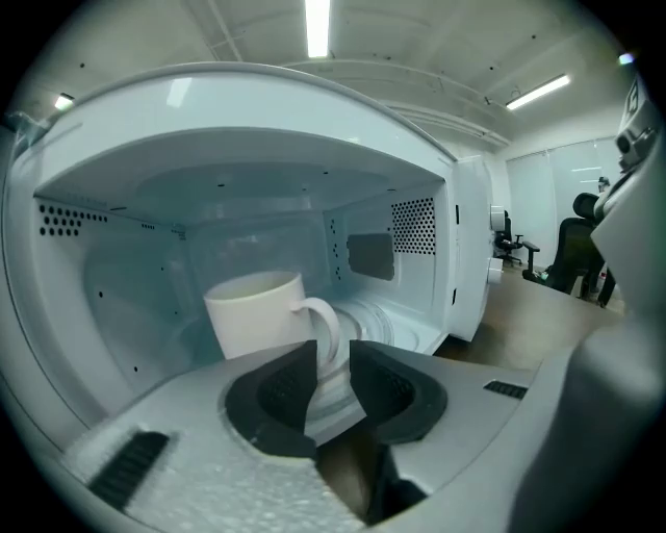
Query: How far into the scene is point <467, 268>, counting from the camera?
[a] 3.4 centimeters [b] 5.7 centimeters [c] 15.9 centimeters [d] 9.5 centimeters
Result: [c]
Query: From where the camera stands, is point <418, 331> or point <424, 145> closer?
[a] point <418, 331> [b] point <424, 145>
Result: [b]
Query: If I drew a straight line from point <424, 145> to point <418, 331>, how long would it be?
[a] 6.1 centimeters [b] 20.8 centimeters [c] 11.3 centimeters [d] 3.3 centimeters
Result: [b]
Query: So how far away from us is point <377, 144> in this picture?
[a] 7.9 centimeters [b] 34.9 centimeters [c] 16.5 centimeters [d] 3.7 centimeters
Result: [a]
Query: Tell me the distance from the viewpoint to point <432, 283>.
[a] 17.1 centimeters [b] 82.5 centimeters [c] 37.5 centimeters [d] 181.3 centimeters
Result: [a]
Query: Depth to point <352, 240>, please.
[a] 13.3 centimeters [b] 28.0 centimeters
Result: [b]
